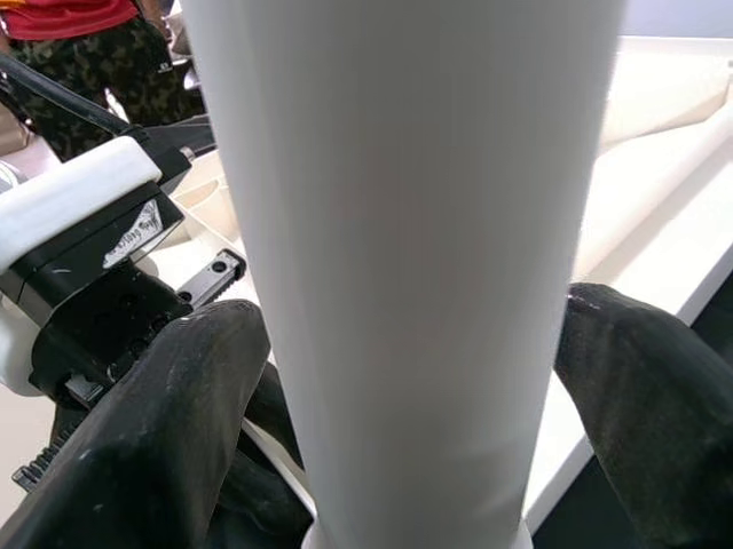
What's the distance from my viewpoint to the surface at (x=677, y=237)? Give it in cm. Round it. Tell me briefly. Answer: The surface at (x=677, y=237) appears at a camera distance of 27 cm.
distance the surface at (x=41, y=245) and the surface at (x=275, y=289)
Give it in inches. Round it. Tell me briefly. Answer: Going straight from the surface at (x=41, y=245) to the surface at (x=275, y=289) covers 3 in.
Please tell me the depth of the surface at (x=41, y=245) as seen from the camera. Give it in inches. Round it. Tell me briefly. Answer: The surface at (x=41, y=245) sits 4 in from the camera.
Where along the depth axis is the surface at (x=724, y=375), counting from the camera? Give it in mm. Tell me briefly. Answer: In camera coordinates, the surface at (x=724, y=375) has a depth of 61 mm.
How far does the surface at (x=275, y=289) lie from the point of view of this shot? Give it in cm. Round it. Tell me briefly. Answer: From the viewpoint of this photo, the surface at (x=275, y=289) is 6 cm away.
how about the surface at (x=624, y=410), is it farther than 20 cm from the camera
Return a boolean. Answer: false
